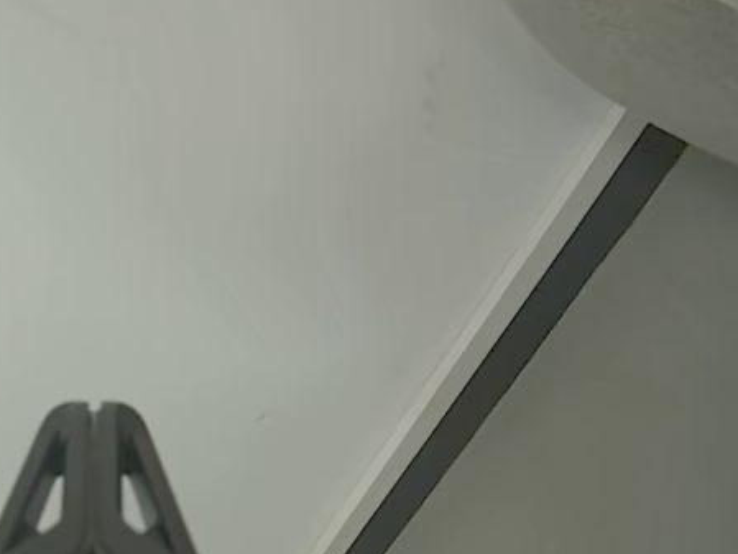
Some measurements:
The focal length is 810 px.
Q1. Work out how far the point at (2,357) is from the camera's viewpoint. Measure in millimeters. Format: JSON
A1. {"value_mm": 571}

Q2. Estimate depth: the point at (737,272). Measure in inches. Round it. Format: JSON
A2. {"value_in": 24}

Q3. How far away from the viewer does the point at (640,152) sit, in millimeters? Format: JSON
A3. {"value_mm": 682}

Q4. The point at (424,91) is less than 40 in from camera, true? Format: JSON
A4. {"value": true}

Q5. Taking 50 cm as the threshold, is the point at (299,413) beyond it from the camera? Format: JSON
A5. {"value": true}

